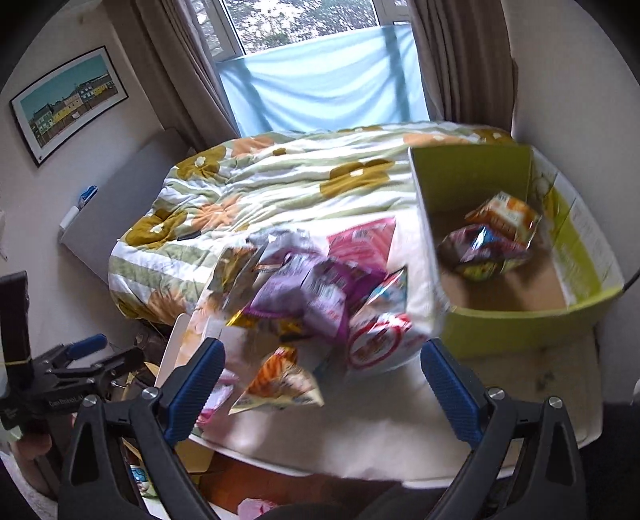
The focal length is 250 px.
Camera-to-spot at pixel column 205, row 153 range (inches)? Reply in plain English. 43.9 inches or so.
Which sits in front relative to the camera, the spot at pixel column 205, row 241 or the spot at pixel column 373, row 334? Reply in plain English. The spot at pixel column 373, row 334 is closest.
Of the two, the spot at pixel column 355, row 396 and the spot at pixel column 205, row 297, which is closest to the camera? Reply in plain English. Should be the spot at pixel column 355, row 396.
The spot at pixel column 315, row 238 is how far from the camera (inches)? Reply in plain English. 15.9 inches from the camera.
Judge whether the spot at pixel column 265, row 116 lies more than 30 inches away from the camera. yes
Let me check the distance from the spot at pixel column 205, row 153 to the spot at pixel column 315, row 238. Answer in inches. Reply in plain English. The distance is about 43.3 inches.
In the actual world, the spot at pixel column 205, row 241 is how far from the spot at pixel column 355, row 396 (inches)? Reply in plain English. About 30.9 inches.
